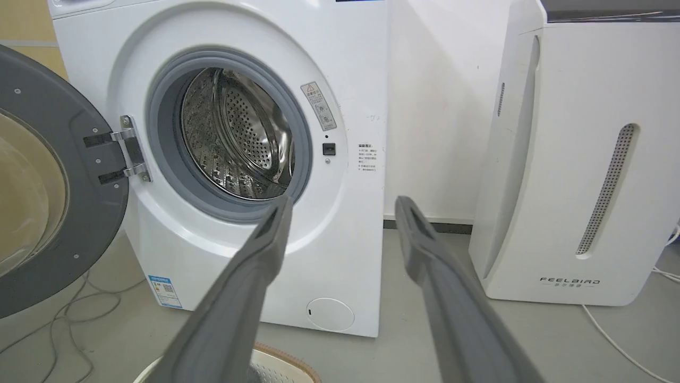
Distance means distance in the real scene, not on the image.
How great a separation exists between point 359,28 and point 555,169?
48.6cm

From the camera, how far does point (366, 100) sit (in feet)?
1.288

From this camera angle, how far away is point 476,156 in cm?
88.6

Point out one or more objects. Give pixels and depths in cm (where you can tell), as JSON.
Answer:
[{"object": "white FEELBIRD appliance", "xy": [574, 159], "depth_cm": 51.2}, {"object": "white washing machine", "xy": [340, 107], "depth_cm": 40.3}, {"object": "washing machine door", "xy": [42, 186]}]

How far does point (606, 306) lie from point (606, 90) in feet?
1.930

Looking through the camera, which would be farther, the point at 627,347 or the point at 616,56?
the point at 627,347

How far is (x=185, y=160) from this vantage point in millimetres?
586

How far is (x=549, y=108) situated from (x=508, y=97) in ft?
0.389

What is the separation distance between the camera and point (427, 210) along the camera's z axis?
994 millimetres

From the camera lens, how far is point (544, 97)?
0.483 m

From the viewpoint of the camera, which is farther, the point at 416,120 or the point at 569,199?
the point at 416,120

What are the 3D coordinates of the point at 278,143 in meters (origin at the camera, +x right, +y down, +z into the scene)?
(-0.203, -0.146, 0.855)

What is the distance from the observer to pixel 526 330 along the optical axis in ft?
2.093

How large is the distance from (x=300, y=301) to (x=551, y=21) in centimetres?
74.1

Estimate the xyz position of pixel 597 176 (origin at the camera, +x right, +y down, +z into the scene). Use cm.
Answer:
(52.5, -2.5, 51.6)

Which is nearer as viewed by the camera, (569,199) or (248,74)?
(248,74)

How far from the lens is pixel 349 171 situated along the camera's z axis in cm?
44.5

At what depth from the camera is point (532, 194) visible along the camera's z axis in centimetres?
55.9
